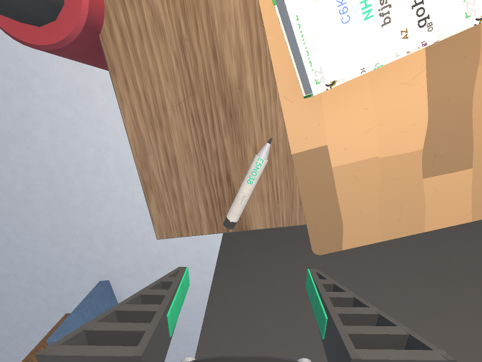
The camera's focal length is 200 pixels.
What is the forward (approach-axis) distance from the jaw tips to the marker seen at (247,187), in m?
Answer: 0.105
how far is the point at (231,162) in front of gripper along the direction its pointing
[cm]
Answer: 11.9
